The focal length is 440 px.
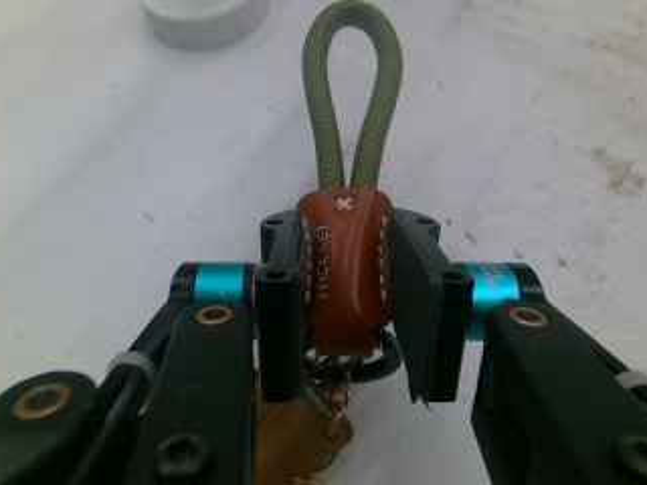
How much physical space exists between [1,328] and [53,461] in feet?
0.41

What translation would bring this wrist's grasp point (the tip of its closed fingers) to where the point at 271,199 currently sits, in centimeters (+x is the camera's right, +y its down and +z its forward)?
(-2.5, -2.4, 4.9)

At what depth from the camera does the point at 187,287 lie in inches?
3.41

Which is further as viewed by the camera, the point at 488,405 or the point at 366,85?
the point at 366,85

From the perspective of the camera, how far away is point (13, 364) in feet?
0.46

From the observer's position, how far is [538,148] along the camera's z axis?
16.8 cm

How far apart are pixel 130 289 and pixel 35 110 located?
0.10m

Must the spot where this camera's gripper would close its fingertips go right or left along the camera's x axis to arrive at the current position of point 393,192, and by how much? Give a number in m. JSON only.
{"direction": "right", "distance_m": 0.020}

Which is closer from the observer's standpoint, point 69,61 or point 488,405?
point 488,405

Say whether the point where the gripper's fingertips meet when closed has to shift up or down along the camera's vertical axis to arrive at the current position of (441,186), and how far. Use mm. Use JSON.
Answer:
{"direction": "up", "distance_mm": 28}

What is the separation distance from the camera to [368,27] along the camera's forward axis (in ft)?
0.41

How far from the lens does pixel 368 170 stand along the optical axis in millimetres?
110

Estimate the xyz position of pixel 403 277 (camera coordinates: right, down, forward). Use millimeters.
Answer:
(16, 7, 90)

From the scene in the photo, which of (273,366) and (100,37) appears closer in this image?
(273,366)

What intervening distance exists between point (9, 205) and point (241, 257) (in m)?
0.10

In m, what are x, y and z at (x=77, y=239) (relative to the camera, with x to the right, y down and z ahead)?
(-0.091, -0.001, 0.159)

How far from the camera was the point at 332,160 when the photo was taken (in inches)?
4.42

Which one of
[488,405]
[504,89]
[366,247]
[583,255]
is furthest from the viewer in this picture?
[504,89]

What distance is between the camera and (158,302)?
14.8cm

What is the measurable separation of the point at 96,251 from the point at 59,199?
1.18 inches

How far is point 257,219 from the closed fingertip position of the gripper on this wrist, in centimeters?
5.7

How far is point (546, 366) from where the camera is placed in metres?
0.06

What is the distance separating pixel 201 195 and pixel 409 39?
4.50 inches

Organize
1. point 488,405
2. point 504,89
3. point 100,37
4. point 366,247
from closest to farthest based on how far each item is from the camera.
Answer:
point 488,405
point 366,247
point 504,89
point 100,37

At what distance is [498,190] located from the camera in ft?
0.53

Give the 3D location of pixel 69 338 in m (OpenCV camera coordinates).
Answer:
(-0.085, 0.032, 0.144)

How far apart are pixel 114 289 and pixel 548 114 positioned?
0.580 ft
